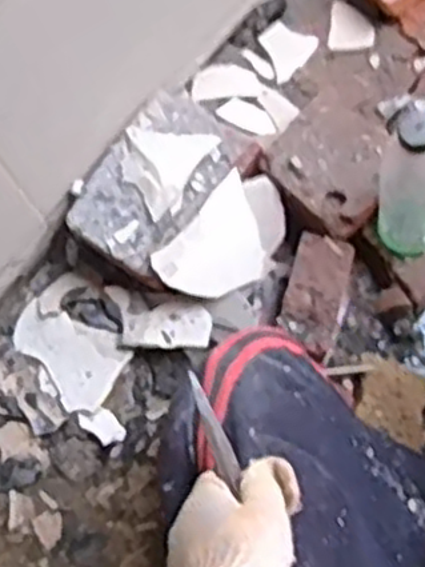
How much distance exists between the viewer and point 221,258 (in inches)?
31.46

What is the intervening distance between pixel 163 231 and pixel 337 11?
0.289m

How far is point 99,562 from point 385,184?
0.414 m

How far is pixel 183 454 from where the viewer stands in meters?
0.691

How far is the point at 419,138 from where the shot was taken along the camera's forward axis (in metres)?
0.650

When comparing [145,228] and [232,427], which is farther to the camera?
[145,228]

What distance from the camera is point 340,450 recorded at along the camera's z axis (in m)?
0.632

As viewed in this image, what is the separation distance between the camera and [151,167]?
80.3 centimetres

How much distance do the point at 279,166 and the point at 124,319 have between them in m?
0.198

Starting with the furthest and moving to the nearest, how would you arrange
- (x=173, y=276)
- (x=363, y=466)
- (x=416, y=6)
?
(x=416, y=6) > (x=173, y=276) > (x=363, y=466)

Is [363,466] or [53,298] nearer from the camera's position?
[363,466]

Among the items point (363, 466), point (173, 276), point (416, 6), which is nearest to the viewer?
point (363, 466)

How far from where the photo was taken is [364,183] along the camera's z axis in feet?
2.611

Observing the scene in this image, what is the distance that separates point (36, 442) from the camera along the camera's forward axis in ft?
2.745

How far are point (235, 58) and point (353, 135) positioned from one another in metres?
0.161

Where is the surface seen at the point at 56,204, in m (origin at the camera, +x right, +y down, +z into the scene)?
(-0.136, -0.069, 0.809)

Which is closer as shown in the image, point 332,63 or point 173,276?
point 173,276

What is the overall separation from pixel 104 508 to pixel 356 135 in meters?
0.403

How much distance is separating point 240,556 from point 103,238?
0.363 m

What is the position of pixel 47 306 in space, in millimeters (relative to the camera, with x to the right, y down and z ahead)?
(-154, 21, 859)

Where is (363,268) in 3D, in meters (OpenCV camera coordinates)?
(0.143, -0.014, 0.856)

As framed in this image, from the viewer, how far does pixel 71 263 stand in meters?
0.873

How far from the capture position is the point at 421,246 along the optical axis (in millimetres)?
808
